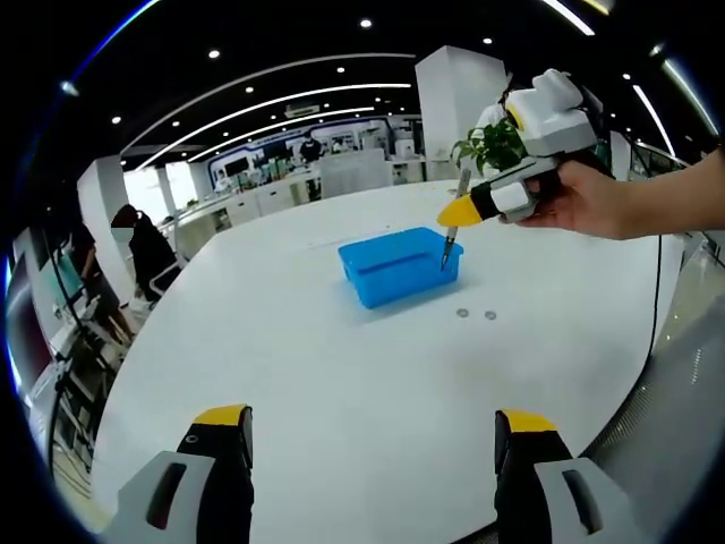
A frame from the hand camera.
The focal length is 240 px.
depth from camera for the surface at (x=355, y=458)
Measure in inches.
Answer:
6.8 inches
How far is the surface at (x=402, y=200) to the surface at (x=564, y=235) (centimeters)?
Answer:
56.0 centimeters
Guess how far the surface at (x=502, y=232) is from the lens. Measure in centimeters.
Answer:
50.6 centimeters
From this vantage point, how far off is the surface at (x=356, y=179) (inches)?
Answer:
63.4 inches
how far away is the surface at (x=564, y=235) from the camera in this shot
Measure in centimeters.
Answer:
47.7 centimeters
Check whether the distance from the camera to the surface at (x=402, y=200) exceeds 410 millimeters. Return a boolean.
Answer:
true
